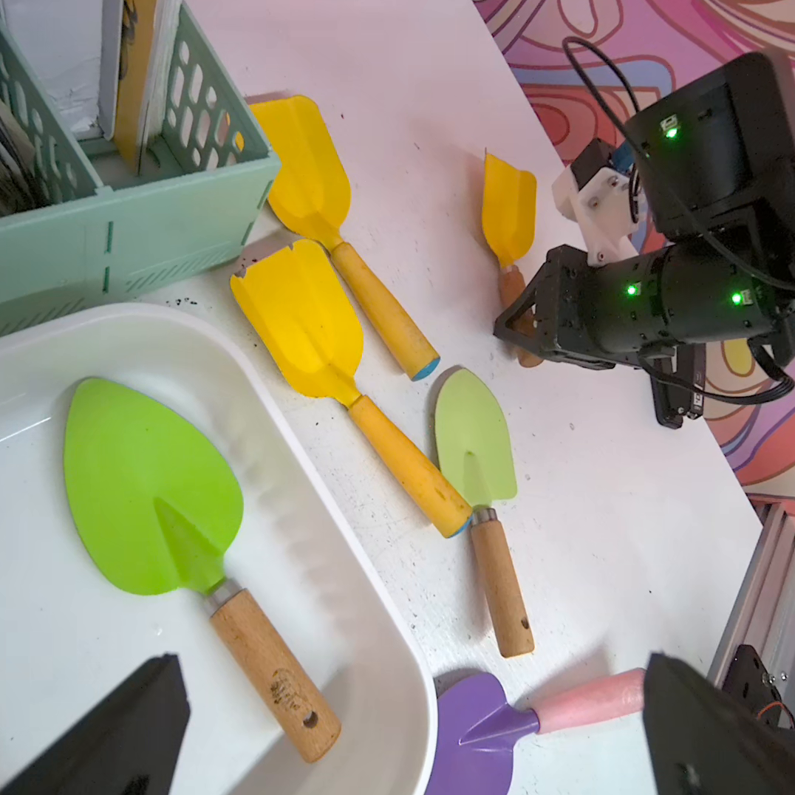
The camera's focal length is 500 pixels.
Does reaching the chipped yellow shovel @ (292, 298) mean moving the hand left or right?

Left.

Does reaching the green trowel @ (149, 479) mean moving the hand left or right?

Left.

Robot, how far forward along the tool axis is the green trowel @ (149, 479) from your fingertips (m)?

0.145 m.

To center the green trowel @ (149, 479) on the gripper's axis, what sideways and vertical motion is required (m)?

Left by 0.131 m / down by 0.056 m.

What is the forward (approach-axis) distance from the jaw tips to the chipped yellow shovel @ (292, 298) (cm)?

24.9 cm.

